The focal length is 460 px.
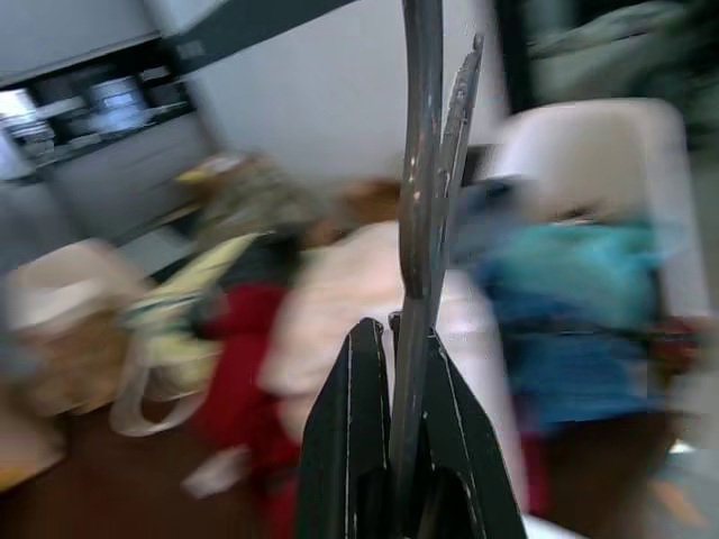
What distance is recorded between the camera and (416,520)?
0.07 meters

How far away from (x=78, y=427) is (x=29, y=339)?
18.3cm

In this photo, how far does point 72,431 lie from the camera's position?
0.83 metres

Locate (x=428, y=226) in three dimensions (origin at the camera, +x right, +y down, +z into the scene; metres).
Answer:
(0.009, -0.006, 0.066)

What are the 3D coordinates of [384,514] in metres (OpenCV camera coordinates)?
(0.003, 0.037, 0.068)

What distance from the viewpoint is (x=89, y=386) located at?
2.812ft

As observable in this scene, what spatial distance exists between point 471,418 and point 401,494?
1.6 cm

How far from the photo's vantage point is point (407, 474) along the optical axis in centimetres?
6.9

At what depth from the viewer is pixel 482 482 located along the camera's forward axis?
0.212 ft

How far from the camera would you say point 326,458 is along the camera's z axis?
0.225 feet

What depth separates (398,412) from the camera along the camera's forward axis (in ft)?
0.23

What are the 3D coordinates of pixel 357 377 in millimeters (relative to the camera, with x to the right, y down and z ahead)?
(-1, 19, 81)

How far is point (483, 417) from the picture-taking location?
7.4 cm

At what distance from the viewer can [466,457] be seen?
0.220 feet
